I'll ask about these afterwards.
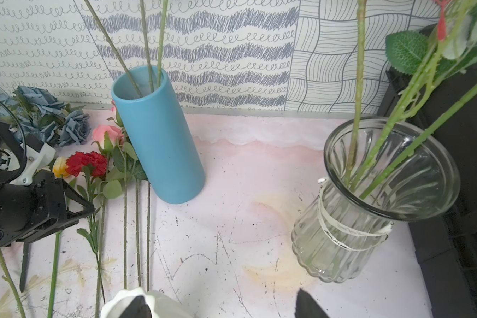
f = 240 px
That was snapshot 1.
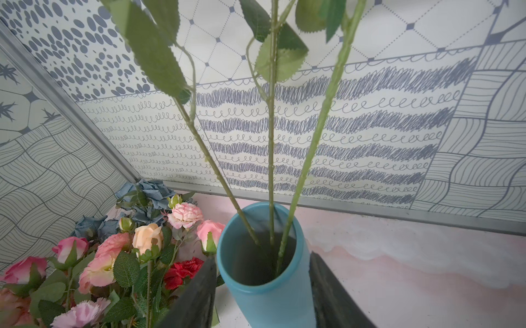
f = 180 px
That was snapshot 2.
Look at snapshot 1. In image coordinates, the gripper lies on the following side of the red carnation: right.
